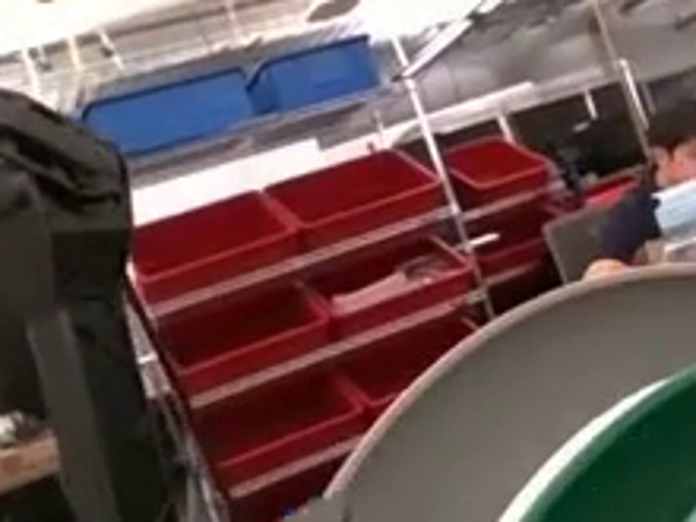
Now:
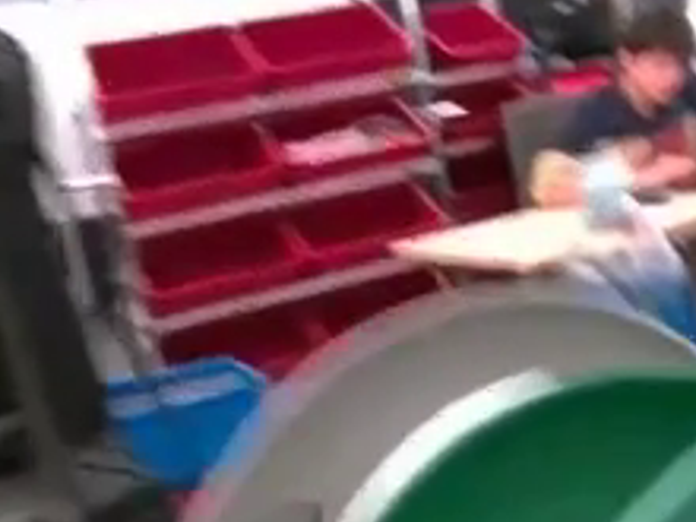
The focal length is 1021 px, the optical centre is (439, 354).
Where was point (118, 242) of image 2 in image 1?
[177, 418]
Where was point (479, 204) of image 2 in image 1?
hidden
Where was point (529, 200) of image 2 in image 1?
hidden
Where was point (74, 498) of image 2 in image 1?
out of view
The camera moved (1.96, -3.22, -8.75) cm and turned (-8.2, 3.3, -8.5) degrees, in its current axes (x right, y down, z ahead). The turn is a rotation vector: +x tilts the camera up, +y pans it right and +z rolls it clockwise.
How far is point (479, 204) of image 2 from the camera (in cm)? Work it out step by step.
Match in image 1: hidden, so can't triangulate
Depth by eye ≈ 397.6 cm
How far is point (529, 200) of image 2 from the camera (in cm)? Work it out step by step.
Match in image 1: hidden, so can't triangulate
Depth by eye ≈ 301.5 cm
